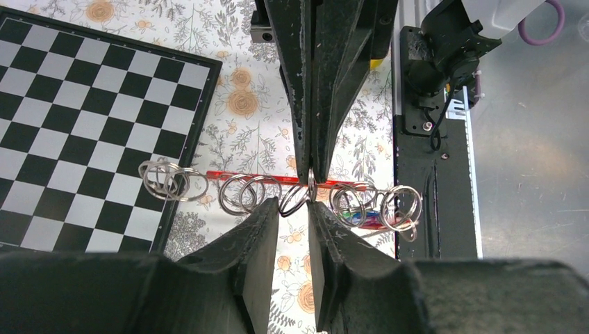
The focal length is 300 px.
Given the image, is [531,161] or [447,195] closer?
[447,195]

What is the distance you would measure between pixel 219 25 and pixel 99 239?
0.355 m

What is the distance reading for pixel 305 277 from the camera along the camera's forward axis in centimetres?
39.3

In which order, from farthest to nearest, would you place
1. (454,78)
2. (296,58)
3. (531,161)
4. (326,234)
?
(531,161) > (454,78) > (296,58) > (326,234)

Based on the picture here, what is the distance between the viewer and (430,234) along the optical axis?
42.8 cm

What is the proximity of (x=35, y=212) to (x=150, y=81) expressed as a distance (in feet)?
0.701

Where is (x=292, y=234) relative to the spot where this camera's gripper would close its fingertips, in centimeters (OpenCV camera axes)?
(-0.3, 6.9, 25.6)

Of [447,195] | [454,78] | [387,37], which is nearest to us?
[387,37]

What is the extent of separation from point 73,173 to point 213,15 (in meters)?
0.312

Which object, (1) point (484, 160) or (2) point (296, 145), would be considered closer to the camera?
(2) point (296, 145)

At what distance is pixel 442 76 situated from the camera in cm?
43.2

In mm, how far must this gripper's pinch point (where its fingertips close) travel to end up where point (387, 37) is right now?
101

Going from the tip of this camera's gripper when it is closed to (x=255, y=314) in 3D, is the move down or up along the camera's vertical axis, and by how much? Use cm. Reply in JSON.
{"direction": "down", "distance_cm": 2.3}

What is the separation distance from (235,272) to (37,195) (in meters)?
0.421

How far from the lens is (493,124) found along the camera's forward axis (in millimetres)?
491

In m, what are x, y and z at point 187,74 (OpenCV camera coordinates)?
(-0.154, -0.137, 0.425)

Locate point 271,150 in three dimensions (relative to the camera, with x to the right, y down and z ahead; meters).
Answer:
(-0.036, -0.028, 0.433)

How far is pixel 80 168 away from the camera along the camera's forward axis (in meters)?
0.373

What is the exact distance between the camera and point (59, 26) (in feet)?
1.371

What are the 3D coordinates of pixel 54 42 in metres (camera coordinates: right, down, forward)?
(-0.336, -0.178, 0.412)

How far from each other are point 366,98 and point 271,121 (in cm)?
15.7

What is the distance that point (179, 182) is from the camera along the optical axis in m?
0.387

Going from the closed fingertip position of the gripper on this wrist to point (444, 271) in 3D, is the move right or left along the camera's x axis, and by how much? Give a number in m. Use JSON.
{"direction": "right", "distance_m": 0.018}

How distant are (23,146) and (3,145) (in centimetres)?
2.2

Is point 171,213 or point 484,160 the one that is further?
point 484,160

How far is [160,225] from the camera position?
36.8cm

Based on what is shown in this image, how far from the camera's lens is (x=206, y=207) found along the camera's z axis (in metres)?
0.400
